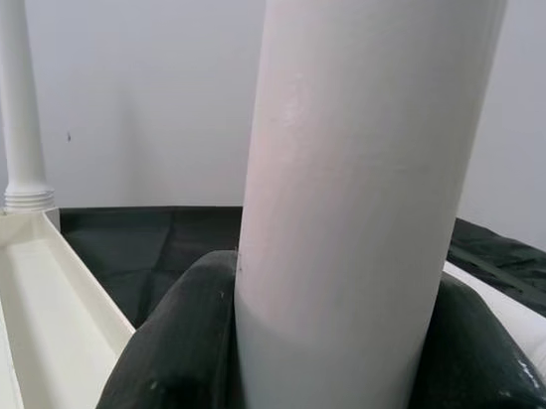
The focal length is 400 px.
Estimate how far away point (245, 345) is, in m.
0.067
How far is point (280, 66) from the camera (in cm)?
6.0
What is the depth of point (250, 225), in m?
0.066
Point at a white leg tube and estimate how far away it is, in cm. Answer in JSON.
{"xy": [371, 86], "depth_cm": 5.5}
